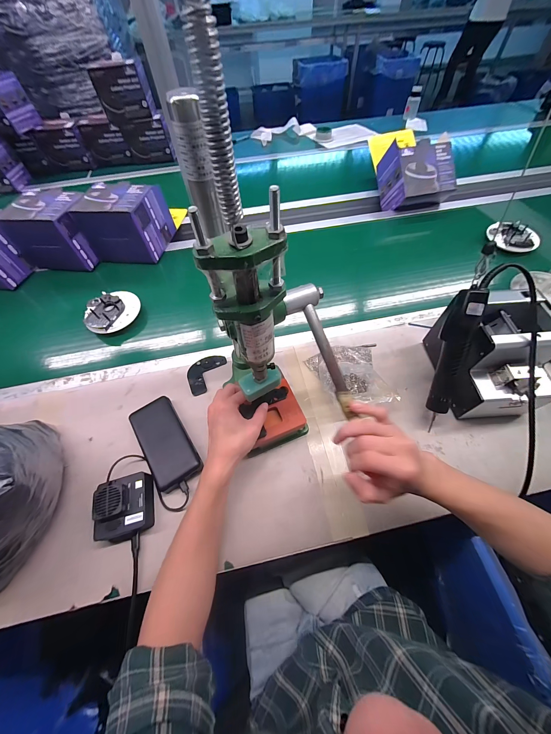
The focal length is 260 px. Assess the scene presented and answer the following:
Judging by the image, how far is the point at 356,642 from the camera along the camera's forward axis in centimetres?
32.4

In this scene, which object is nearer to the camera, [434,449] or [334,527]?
[334,527]

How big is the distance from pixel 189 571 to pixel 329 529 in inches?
7.81

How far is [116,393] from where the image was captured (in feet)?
1.685

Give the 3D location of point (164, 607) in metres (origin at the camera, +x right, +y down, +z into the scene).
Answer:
(-0.129, 0.279, 0.299)

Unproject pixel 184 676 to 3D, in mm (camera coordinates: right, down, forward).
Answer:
(-94, 322, 268)

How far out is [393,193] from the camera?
2.725 ft

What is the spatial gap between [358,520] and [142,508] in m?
0.321

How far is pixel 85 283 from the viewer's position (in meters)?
0.763

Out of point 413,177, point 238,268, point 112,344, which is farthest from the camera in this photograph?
point 413,177

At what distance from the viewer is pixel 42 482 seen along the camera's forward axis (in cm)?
35.5

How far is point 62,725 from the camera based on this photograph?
0.564 m

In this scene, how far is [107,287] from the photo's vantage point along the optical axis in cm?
78.0

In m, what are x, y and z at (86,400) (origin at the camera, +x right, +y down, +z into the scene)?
(-0.370, 0.065, 0.505)

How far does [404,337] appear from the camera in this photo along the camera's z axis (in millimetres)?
563

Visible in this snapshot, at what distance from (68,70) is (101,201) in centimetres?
166.8

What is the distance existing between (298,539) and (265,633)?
0.707ft

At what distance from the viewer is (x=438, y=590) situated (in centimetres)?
60.4

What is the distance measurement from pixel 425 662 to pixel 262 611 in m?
0.302

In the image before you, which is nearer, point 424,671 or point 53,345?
point 424,671

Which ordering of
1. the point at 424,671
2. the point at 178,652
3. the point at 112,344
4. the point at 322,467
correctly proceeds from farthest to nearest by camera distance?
the point at 112,344
the point at 322,467
the point at 178,652
the point at 424,671

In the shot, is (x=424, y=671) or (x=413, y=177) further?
(x=413, y=177)

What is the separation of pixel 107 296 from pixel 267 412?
0.495 metres
